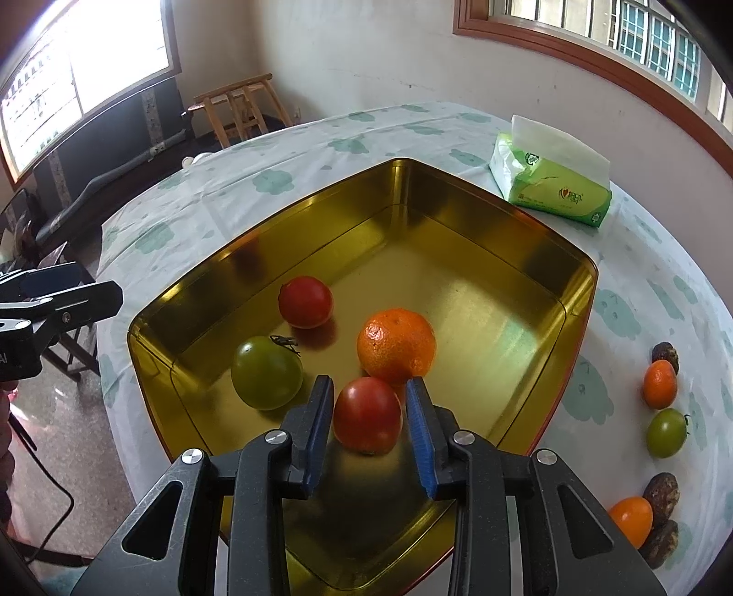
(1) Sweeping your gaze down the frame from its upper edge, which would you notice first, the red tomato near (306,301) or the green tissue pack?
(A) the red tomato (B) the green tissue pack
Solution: B
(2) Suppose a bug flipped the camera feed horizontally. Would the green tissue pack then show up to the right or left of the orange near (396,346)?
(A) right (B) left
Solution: B
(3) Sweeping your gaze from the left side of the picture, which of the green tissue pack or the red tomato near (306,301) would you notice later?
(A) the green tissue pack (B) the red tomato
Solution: A
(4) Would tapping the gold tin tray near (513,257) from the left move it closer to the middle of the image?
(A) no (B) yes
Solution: A
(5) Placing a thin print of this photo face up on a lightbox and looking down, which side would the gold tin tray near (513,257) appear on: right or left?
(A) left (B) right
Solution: B
